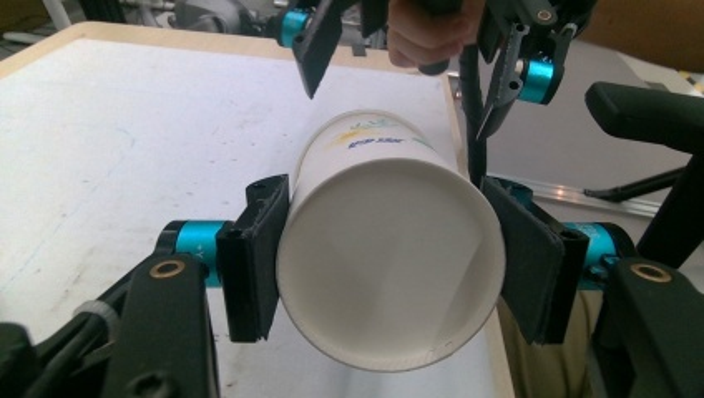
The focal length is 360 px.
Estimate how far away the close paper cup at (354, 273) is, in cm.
8.1
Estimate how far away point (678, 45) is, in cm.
26.1
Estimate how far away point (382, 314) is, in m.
0.082
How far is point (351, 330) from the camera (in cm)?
8.4
